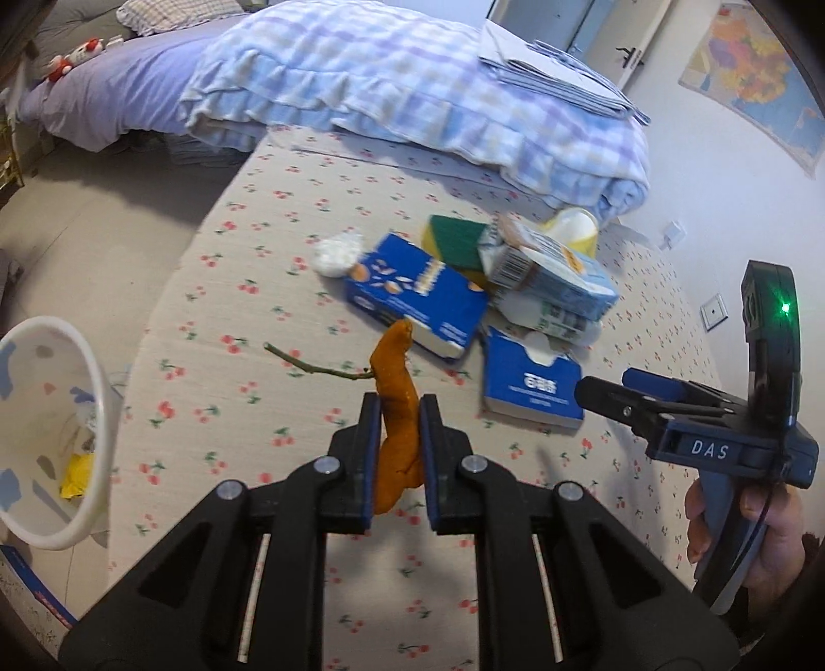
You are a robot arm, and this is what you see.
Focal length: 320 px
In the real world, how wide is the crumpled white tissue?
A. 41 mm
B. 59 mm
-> A. 41 mm
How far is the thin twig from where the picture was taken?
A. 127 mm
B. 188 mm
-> B. 188 mm
